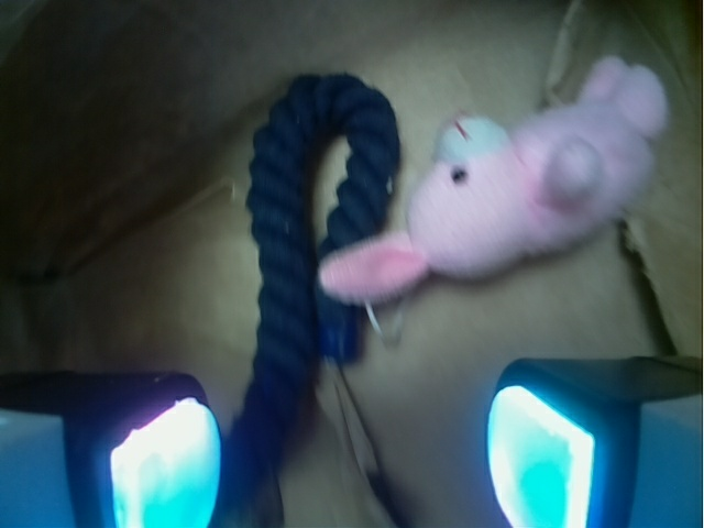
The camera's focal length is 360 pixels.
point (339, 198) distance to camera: 11.6cm
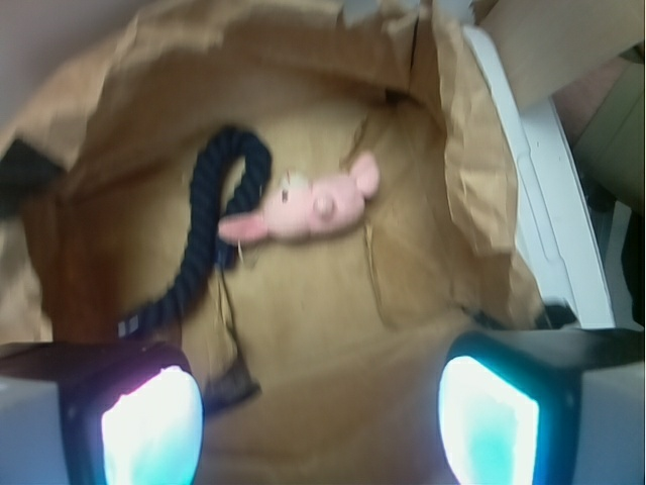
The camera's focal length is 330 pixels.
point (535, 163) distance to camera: 24.3cm
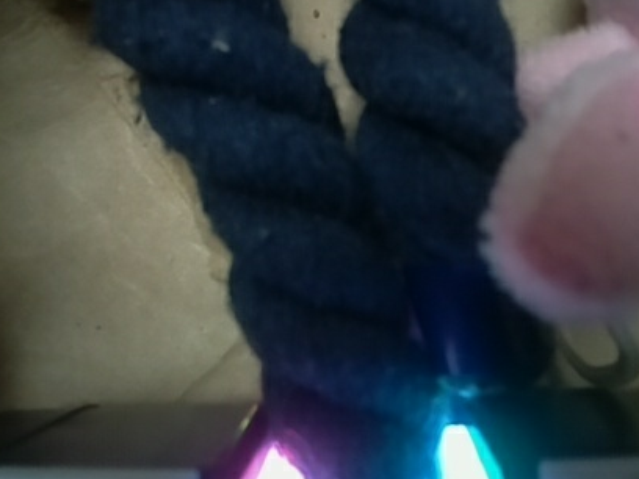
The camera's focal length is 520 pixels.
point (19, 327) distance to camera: 6.4cm
